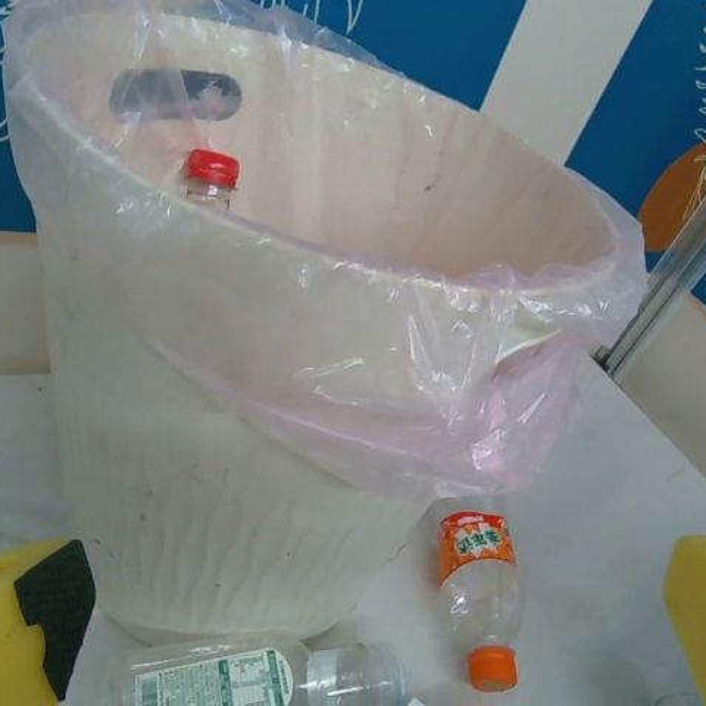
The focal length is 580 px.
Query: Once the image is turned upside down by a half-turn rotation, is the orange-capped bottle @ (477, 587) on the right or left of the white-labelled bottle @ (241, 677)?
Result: left
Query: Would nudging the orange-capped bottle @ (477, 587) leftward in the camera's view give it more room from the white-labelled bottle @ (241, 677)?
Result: no
